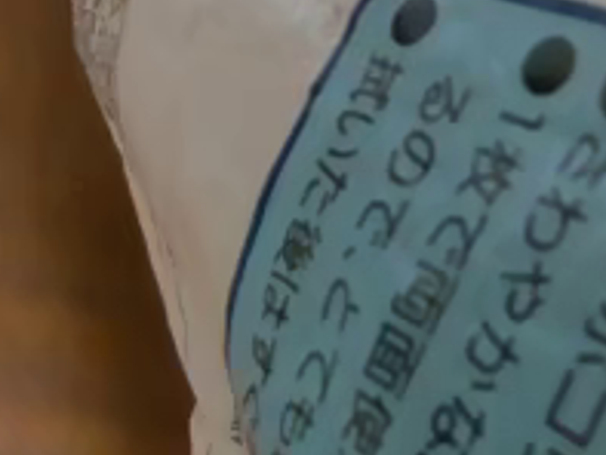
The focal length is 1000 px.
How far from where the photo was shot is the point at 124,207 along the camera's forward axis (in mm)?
260

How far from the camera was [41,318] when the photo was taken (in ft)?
0.808

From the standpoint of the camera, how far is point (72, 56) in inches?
10.36

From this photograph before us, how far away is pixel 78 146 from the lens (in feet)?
0.849

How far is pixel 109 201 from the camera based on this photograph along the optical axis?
0.848ft

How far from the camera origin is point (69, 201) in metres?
0.255
